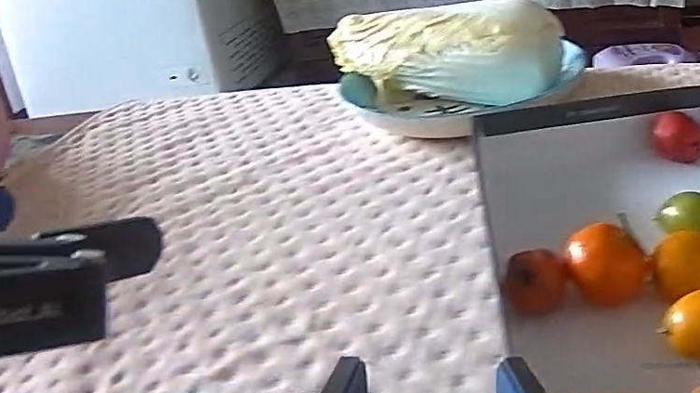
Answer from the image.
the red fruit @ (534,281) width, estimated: 2.9 centimeters
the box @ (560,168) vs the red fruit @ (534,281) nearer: the red fruit
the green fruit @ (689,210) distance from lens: 33.5 centimeters
